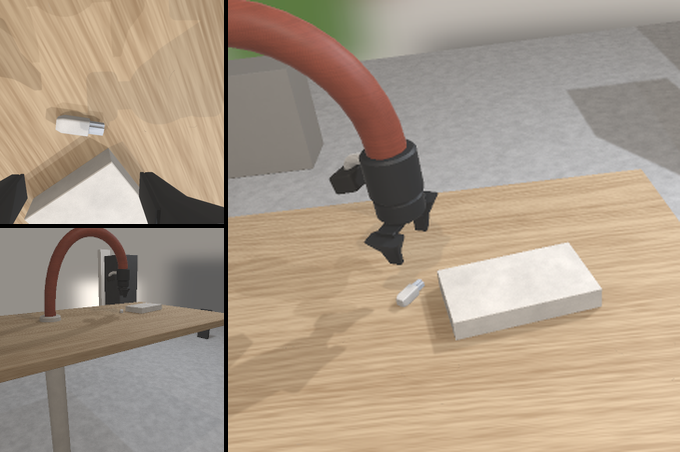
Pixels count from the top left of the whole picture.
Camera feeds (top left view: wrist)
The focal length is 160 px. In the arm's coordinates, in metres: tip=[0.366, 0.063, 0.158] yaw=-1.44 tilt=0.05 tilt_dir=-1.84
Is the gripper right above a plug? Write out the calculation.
Plug: pixel (78, 126)
Going straight down, the gripper lands at: (86, 132)
Error right in the image ≈ -0.006 m
Error up in the image ≈ 0.012 m
Image right, in the arm's axes = (cos(yaw), sin(yaw)) = (cos(-1.44), sin(-1.44)) = (0.130, -0.991)
Image up, in the arm's axes = (-sin(yaw), cos(yaw)) = (0.991, 0.130)
Move = error right × image right + error up × image up = -0.006 × (0.130, -0.991) + 0.012 × (0.991, 0.130) = (0.011, 0.008) m
Goal = tip + move = (0.366, 0.063) + (0.011, 0.008) = (0.377, 0.071) m
Distance to move = √(0.011² + 0.008²) = 0.014 m
Lined up (within 0.02 m)? 0.014 < 0.02, so yes
